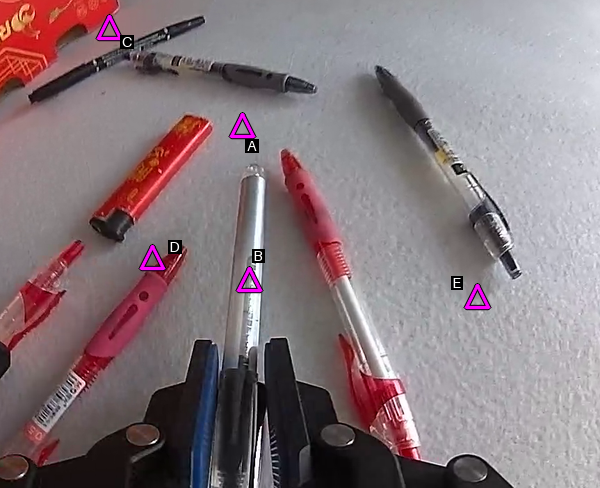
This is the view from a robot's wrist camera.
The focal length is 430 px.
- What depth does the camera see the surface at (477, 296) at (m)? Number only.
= 0.153
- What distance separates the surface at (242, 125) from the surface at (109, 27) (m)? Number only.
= 0.200
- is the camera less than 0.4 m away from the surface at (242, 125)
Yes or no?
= yes
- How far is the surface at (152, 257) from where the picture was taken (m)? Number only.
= 0.168
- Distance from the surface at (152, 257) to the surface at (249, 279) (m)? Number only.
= 0.057
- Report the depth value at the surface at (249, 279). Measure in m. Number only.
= 0.132
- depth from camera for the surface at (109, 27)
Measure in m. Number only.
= 0.304
